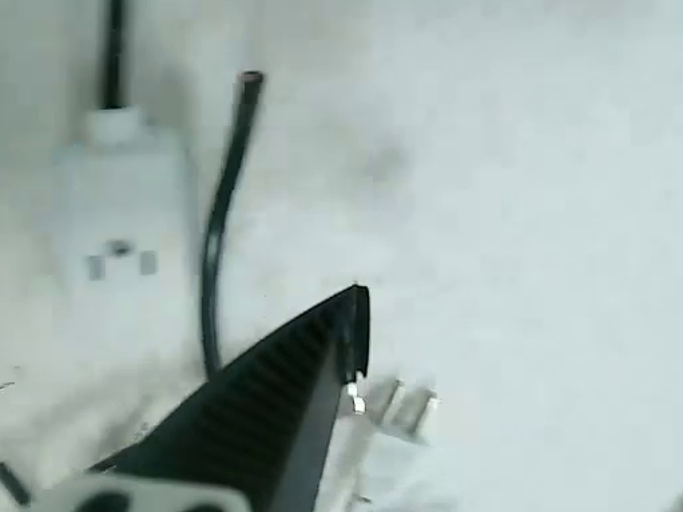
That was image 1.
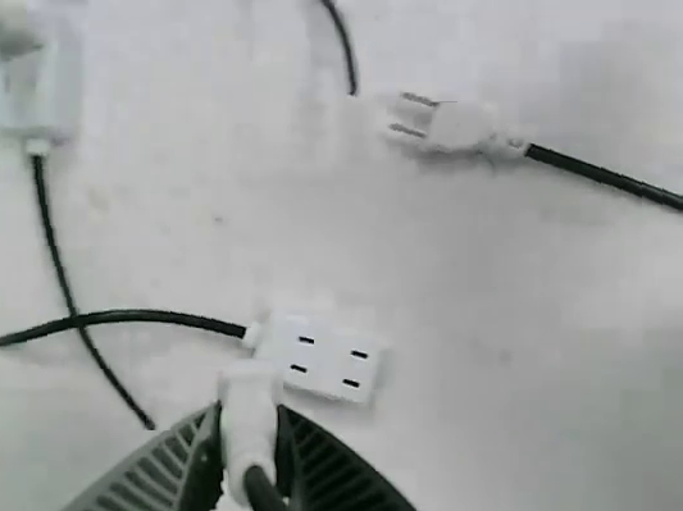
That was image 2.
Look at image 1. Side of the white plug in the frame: left.
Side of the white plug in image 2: right.
